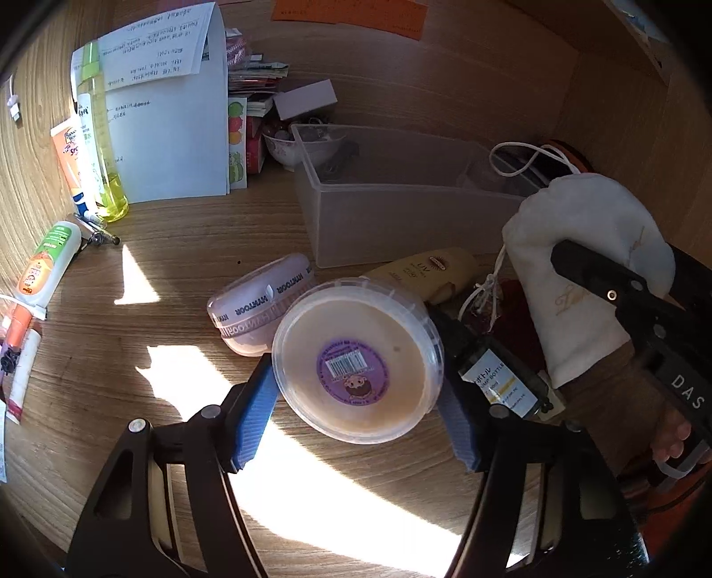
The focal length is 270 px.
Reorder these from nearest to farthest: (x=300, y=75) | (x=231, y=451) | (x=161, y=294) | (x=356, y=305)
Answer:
(x=231, y=451) < (x=356, y=305) < (x=161, y=294) < (x=300, y=75)

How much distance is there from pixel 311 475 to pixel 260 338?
7.5 centimetres

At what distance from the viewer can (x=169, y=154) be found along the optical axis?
22.1cm

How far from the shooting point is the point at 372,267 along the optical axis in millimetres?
221

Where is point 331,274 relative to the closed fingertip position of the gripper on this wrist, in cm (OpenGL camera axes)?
(-1.8, 4.4, -7.9)

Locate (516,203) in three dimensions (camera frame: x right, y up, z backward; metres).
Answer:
(0.149, 0.077, -0.213)

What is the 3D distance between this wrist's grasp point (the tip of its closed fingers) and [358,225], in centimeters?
9.6

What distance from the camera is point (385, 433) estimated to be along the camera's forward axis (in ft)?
0.306

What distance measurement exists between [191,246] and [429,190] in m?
0.201

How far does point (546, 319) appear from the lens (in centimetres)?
12.1

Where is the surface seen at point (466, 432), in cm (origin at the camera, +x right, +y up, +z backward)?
(3.3, -4.4, -6.8)

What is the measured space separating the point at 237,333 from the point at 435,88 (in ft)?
1.396

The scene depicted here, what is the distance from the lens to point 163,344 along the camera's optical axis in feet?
0.474

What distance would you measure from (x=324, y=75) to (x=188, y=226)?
0.897 ft

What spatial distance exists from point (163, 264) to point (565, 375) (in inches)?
11.78

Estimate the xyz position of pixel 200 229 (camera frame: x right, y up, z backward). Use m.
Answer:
(-0.147, 0.055, -0.226)

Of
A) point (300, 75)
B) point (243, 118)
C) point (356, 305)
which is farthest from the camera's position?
point (300, 75)

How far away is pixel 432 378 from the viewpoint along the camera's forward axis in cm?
8.8

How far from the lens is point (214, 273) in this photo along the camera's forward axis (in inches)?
7.58

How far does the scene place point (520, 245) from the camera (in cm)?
12.1

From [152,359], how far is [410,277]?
182 millimetres

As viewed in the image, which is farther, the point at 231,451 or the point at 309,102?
the point at 309,102

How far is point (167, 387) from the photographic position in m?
0.127

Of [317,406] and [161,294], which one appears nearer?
[317,406]

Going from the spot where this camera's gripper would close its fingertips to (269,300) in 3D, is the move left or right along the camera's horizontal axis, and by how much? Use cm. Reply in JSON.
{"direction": "left", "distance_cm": 4.0}

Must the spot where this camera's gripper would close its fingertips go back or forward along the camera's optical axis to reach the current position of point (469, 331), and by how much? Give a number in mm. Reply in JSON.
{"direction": "forward", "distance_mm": 19}

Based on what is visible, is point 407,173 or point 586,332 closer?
point 586,332
